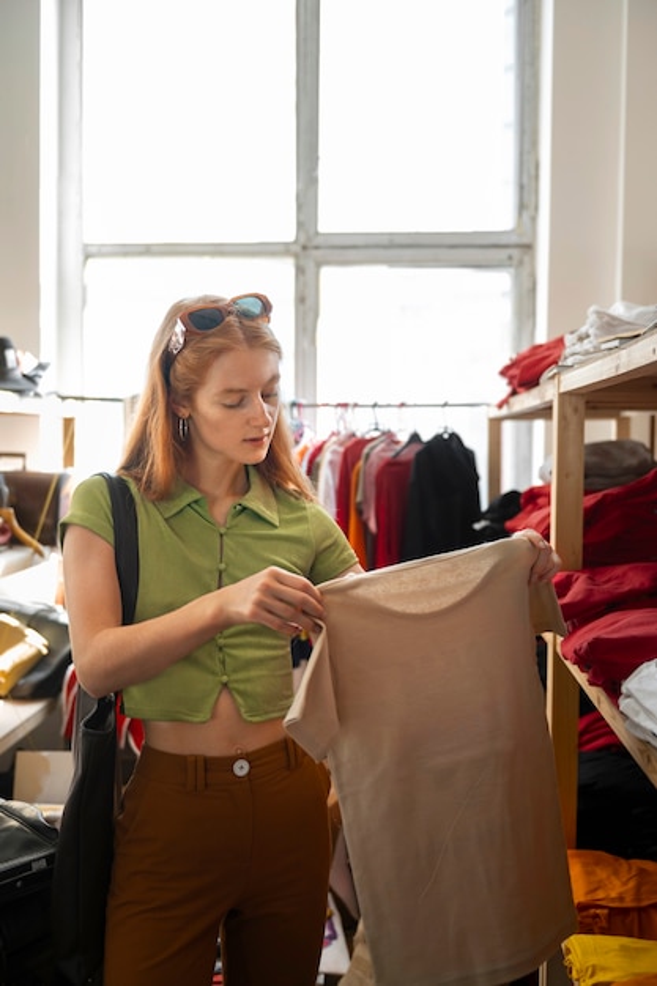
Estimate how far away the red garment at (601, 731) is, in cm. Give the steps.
Endpoints: (578, 741), (620, 741)
True size: about 11.1 cm
Apparent size = 620 - 578 = 42 px
Focal length: about 820 px
Distance from the camera = focal length * true size / apparent size = 820 * 11.1 / 42 = 216.7 cm
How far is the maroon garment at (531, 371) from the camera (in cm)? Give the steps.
Endpoints: (563, 336), (498, 406)
True size: about 29.4 cm
Apparent size = sqrt((563 - 498)^2 + (406 - 336)^2) = 96 px
Distance from the camera = focal length * true size / apparent size = 820 * 29.4 / 96 = 251.1 cm
